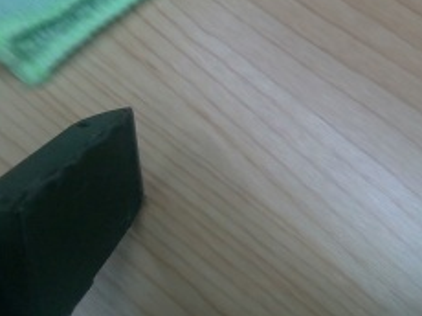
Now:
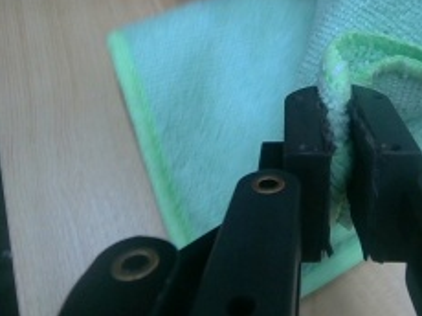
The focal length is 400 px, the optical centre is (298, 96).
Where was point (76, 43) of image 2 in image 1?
out of view
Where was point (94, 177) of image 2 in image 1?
out of view
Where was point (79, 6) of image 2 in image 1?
out of view
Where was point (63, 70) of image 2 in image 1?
out of view
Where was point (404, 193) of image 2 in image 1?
on the gripper
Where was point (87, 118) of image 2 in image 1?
out of view
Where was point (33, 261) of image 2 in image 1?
out of view
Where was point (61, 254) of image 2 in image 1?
out of view
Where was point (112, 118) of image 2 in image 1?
out of view
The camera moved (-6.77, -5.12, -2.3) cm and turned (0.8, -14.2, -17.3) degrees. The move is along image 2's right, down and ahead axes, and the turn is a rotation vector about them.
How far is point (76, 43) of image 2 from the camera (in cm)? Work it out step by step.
Same point in image 1: out of view, so can't triangulate
Estimated depth ≈ 19.6 cm
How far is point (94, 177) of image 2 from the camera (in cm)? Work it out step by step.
Same point in image 1: out of view, so can't triangulate
Estimated depth ≈ 16.1 cm
